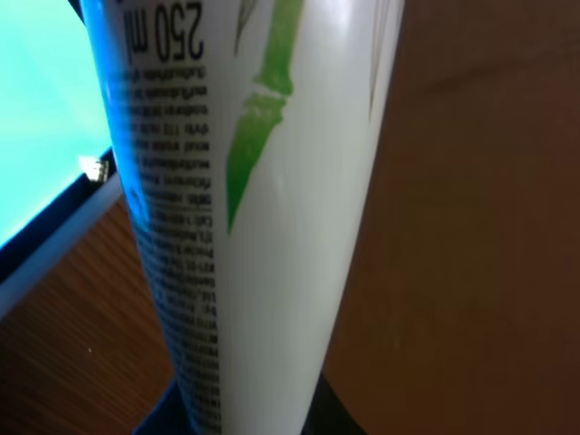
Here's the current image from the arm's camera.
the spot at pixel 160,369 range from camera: 22 cm
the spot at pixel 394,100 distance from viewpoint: 20 cm
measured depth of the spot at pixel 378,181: 23 cm
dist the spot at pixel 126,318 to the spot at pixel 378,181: 16 cm
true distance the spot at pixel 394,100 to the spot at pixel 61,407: 21 cm
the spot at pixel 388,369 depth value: 34 cm
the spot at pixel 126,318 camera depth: 20 cm
